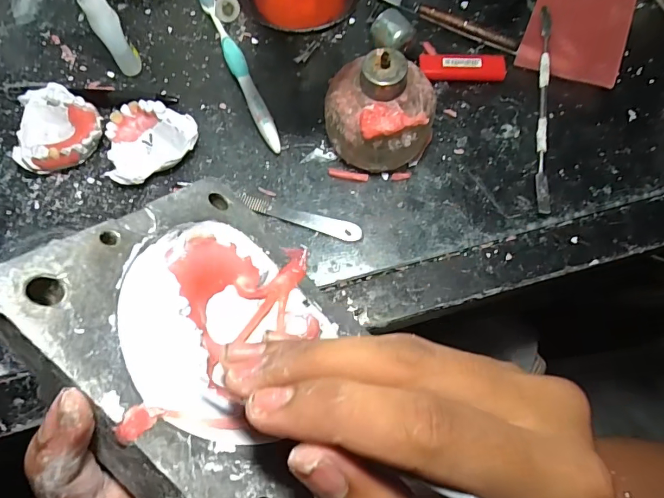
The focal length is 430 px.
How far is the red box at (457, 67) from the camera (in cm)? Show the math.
Edges: (419, 67), (506, 68)
Actual size across the view ≈ 6.9 cm
Size in the image = √((506 - 419)² + (68 - 67)²) = 87 px
Depth = focal length × actual size / size in the image = 430 × 6.9 / 87 = 34.1 cm
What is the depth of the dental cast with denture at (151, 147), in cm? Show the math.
Edges: (105, 133), (198, 133)
Actual size across the view ≈ 6.9 cm
Size in the image = 198 - 105 = 93 px
Depth = focal length × actual size / size in the image = 430 × 6.9 / 93 = 31.9 cm
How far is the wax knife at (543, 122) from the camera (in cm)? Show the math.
Edges: (543, 6), (543, 214)
Actual size across the view ≈ 15.8 cm
Size in the image = 214 - 6 = 208 px
Depth = focal length × actual size / size in the image = 430 × 15.8 / 208 = 32.7 cm
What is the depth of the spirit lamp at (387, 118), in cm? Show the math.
Edges: (380, 48), (380, 173)
Actual size across the view ≈ 8.6 cm
Size in the image = 173 - 48 = 125 px
Depth = focal length × actual size / size in the image = 430 × 8.6 / 125 = 29.6 cm
